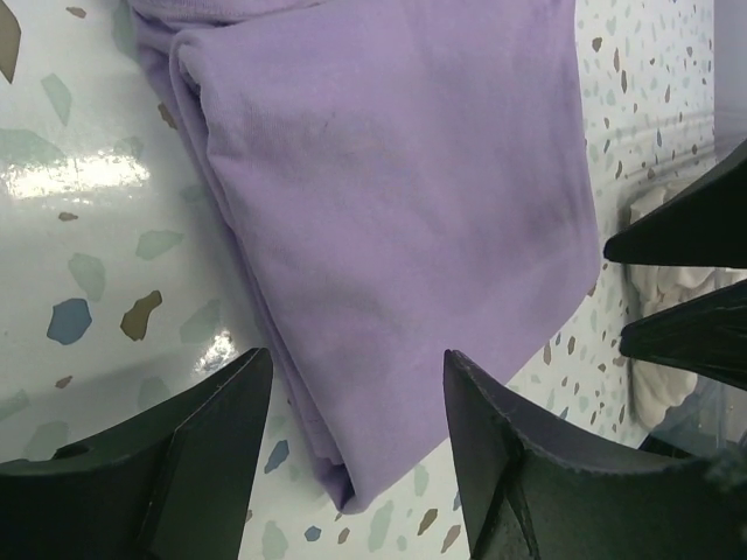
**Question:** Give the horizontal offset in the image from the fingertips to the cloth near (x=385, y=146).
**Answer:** Right: 1.1 cm

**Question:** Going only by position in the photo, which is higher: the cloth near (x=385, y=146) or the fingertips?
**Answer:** The cloth near (x=385, y=146)

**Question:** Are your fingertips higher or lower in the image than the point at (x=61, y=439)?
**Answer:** Higher

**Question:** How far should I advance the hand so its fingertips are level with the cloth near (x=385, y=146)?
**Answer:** 9.1 cm

